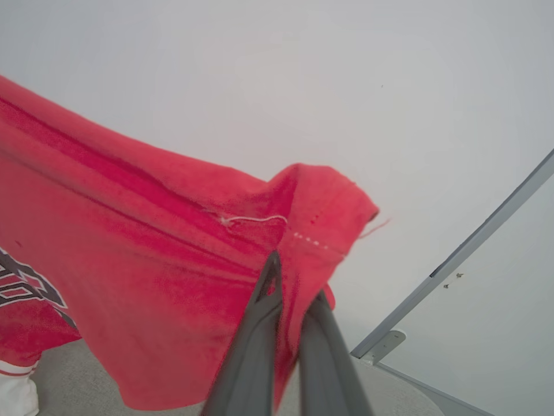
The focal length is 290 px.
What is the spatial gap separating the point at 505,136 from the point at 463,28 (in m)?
0.147

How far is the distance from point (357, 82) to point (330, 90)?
34mm

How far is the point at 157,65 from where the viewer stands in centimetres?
38.7

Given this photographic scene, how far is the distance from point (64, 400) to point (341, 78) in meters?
0.494

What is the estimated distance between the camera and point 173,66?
1.259ft

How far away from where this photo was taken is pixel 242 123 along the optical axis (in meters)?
0.410

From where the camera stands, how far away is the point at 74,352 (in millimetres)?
348

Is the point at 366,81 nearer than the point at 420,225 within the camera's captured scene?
Yes

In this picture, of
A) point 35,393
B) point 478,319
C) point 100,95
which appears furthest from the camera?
point 478,319

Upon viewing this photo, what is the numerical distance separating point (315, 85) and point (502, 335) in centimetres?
66.4

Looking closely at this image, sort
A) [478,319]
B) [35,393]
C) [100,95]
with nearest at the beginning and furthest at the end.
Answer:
[35,393], [100,95], [478,319]

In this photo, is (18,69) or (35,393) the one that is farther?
(18,69)

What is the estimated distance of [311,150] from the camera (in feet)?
1.351

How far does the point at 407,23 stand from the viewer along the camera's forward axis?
31.6 centimetres

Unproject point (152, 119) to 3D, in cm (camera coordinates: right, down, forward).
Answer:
(-19.1, -13.5, 43.5)

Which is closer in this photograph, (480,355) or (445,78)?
(445,78)

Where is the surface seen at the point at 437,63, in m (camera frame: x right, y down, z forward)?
(0.189, -0.171, 0.328)

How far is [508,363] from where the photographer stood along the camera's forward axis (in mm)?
648

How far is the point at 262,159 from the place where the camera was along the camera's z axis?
0.435 m

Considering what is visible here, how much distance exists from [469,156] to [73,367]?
0.570 meters

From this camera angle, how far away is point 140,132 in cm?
45.1

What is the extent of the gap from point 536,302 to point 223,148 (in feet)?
2.139

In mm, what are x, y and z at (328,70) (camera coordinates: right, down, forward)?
(64, -171, 351)
